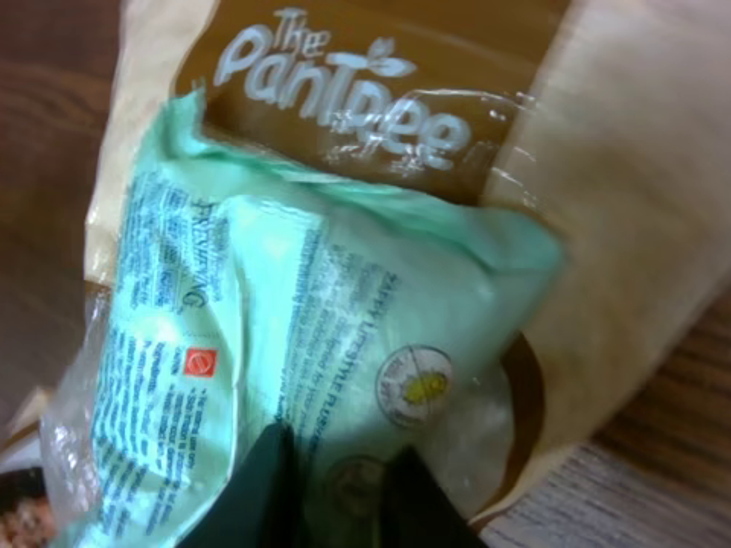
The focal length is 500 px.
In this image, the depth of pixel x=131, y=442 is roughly 9.2 centimetres.
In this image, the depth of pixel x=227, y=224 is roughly 8.7 centimetres.
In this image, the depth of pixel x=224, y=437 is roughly 8.7 centimetres.
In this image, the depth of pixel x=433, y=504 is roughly 6.5 centimetres.
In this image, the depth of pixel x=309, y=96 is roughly 9.9 centimetres.
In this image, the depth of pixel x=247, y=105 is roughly 10.4 centimetres.
